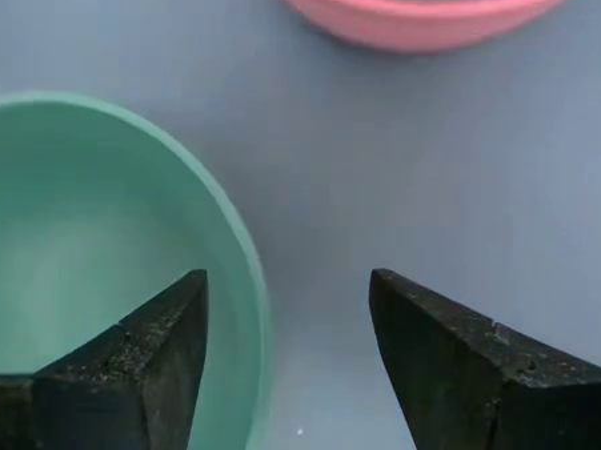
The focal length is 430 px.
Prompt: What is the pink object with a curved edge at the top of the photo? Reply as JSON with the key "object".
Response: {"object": "bowl"}

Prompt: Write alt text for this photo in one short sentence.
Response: Two black gripper fingers reach over a grey surface with a green bowl on the left and part of a pink bowl at the top.

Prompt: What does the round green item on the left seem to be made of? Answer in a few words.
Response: Smooth plastic

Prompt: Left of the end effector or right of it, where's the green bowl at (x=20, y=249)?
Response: In this image, the green bowl at (x=20, y=249) sits on the gripper's left.

